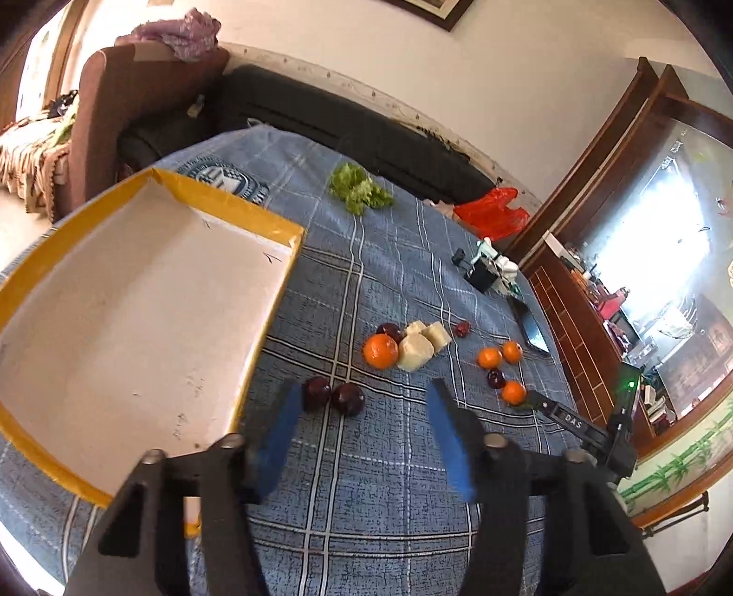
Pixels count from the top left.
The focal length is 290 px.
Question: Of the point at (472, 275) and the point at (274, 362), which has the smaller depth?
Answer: Pretty sure it's the point at (274, 362).

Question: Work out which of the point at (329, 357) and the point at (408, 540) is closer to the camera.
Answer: The point at (408, 540) sits closer.

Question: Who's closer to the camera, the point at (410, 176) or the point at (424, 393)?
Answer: The nearer one is the point at (424, 393).

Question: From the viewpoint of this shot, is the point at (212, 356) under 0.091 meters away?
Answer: no

